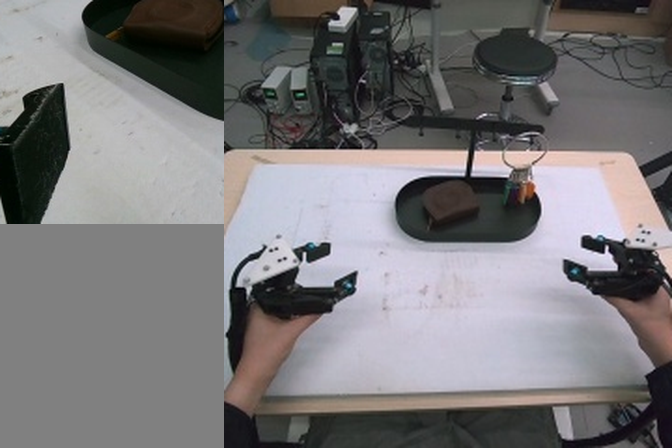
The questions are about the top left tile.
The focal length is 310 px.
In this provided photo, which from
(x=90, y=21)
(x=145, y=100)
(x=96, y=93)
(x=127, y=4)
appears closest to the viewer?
(x=145, y=100)

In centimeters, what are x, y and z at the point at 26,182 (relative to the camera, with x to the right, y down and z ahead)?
(-2.2, 1.8, 8.0)

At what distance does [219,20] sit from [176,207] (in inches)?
8.64

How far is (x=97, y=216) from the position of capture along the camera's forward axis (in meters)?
0.201

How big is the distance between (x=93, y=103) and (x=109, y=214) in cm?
11.8

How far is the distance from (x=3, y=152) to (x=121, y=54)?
0.822 ft

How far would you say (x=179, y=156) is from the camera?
0.740 feet

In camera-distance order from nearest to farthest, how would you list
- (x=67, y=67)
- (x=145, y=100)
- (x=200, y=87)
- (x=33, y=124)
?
(x=33, y=124)
(x=200, y=87)
(x=145, y=100)
(x=67, y=67)

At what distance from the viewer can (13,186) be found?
0.251ft

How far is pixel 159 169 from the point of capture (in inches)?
8.67

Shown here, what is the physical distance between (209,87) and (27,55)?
0.234 meters

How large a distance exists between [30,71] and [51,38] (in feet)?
0.238

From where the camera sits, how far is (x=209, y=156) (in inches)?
8.69

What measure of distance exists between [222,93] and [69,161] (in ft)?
0.424

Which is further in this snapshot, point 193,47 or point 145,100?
point 193,47

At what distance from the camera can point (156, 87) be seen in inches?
11.48

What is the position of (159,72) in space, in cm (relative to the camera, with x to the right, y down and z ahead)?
(4.4, -3.6, 27.5)

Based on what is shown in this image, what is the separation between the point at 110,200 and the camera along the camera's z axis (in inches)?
8.21

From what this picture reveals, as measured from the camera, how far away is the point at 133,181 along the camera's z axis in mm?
217

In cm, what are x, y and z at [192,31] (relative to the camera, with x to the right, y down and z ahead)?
(8.4, -8.4, 31.4)

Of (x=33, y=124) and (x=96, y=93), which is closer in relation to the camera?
(x=33, y=124)

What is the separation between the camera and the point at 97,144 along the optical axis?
0.250m

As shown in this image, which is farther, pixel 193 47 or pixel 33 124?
pixel 193 47
